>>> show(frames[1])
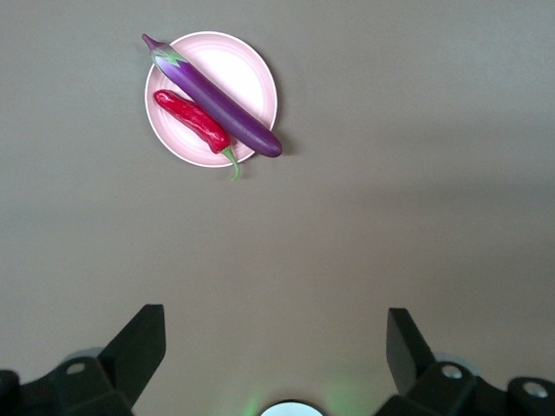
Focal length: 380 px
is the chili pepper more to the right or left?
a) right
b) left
b) left
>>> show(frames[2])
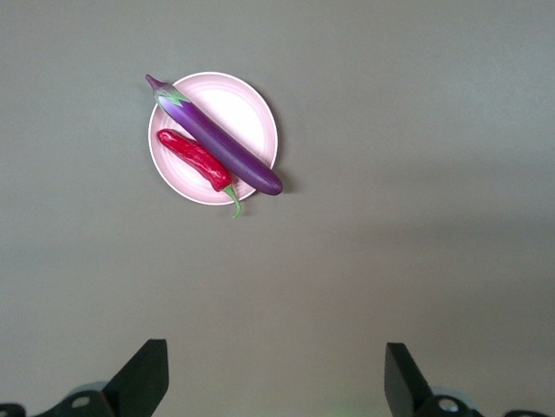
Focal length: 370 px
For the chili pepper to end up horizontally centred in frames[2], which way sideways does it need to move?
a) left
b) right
b) right
